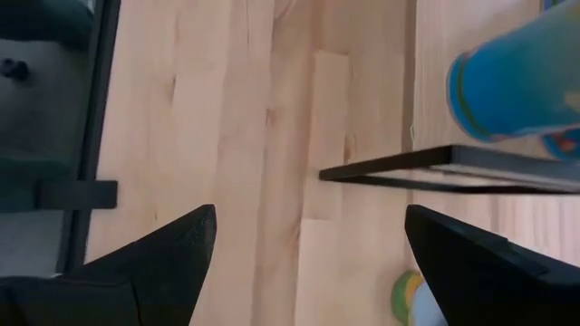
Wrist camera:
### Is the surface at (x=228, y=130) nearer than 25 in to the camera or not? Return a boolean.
true

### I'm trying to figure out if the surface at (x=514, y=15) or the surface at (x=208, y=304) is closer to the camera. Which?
I'd say the surface at (x=514, y=15).

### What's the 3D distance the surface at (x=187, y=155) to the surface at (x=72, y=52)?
approx 5.5 in

